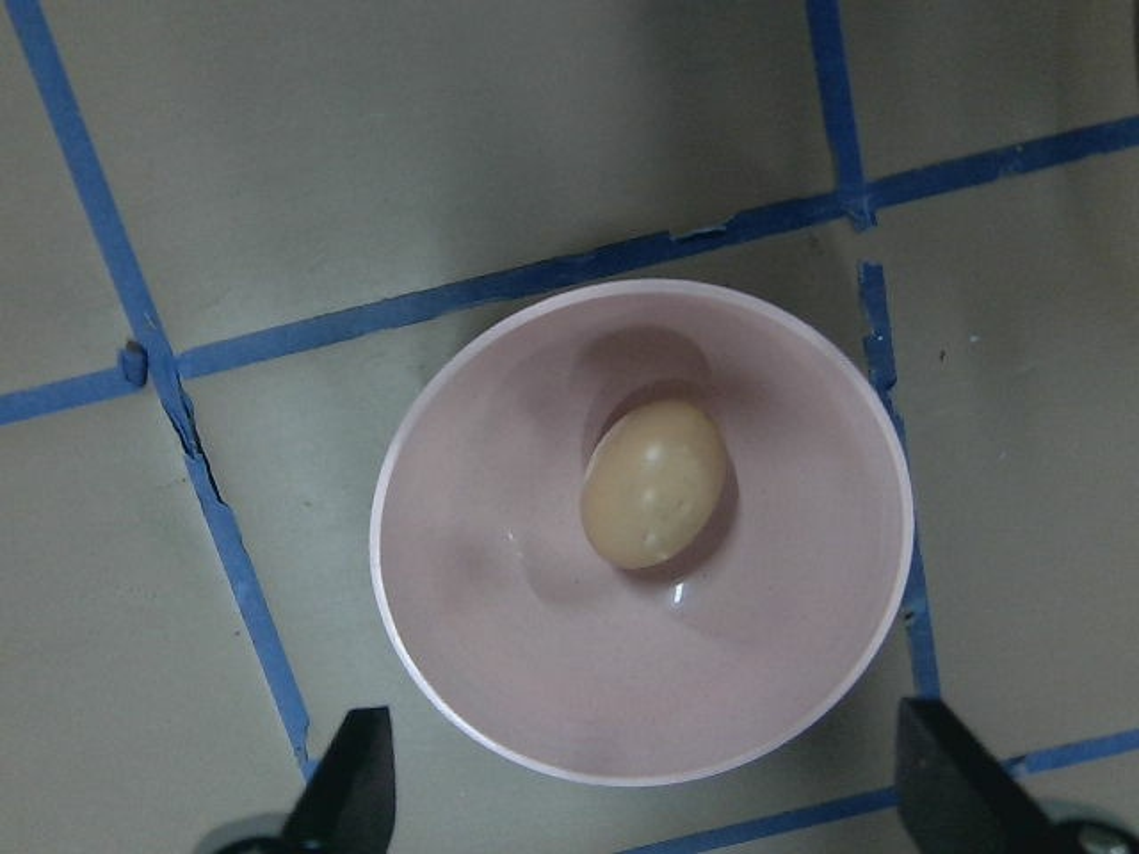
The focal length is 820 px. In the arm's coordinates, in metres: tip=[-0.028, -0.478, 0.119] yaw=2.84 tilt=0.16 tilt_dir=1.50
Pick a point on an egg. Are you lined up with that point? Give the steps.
Egg: pixel (659, 467)
Going straight down, the gripper lands at: (605, 545)
Error right in the image ≈ 0.015 m
Error up in the image ≈ 0.025 m
Image right, in the arm's axes = (cos(yaw), sin(yaw)) = (cos(2.84), sin(2.84)) = (-0.955, 0.297)
Image up, in the arm's axes = (-sin(yaw), cos(yaw)) = (-0.297, -0.955)
Move = error right × image right + error up × image up = 0.015 × (-0.955, 0.297) + 0.025 × (-0.297, -0.955) = (-0.022, -0.019) m
New position = tip + move = (-0.028, -0.478) + (-0.022, -0.019) = (-0.050, -0.497) m
Length of the move = √((-0.022)² + (-0.019)²) = 0.029 m
Lined up (within 0.02 m)? 0.029 ≥ 0.02, so no
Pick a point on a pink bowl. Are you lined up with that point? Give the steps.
Pink bowl: pixel (595, 675)
Going straight down, the gripper lands at: (605, 545)
Error right in the image ≈ -0.003 m
Error up in the image ≈ -0.040 m
Image right, in the arm's axes = (cos(yaw), sin(yaw)) = (cos(2.84), sin(2.84)) = (-0.955, 0.297)
Image up, in the arm's axes = (-sin(yaw), cos(yaw)) = (-0.297, -0.955)
Move = error right × image right + error up × image up = -0.003 × (-0.955, 0.297) + (-0.040) × (-0.297, -0.955) = (0.015, 0.037) m
New position = tip + move = (-0.028, -0.478) + (0.015, 0.037) = (-0.013, -0.441) m
Length of the move = √(0.015² + 0.037²) = 0.040 m
Lined up (within 0.02 m)? 0.040 ≥ 0.02, so no
